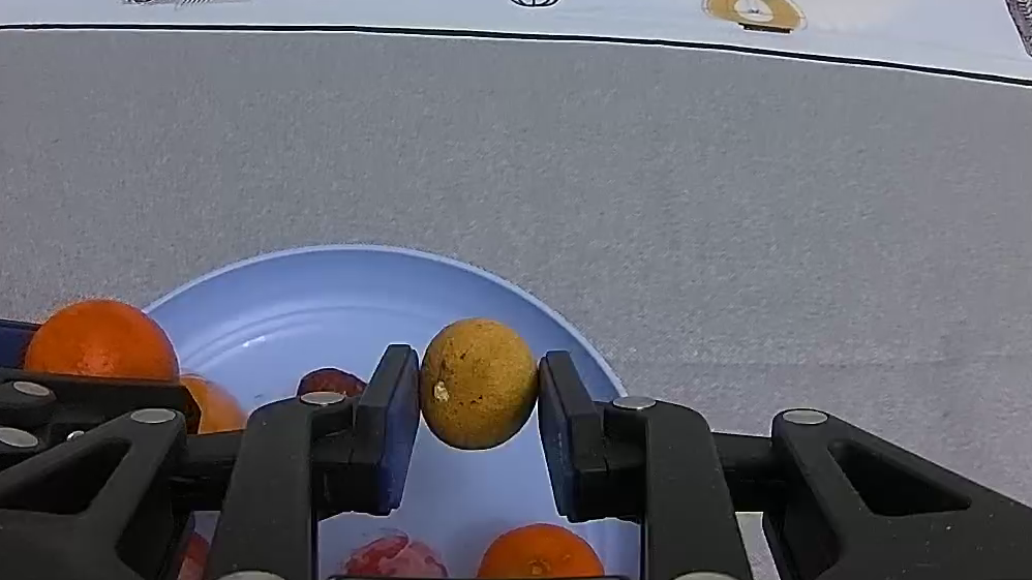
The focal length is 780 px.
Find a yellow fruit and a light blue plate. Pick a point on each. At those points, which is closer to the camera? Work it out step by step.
Yellow fruit: at (478, 377), depth: about 13.6 cm
Light blue plate: at (248, 326), depth: about 27.8 cm
Compare the depths: 13.6 < 27.8
Answer: yellow fruit
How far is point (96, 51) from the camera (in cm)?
42.9
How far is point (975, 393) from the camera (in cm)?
26.2
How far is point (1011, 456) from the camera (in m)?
0.24
